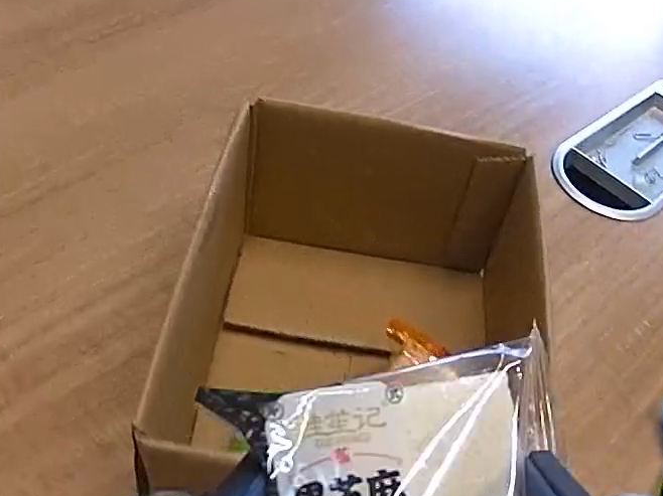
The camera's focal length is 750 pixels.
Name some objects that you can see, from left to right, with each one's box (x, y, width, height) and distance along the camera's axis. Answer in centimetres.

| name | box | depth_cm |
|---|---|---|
| cardboard box | [133, 100, 416, 392] | 42.8 |
| orange snack package | [386, 318, 64, 52] | 36.2 |

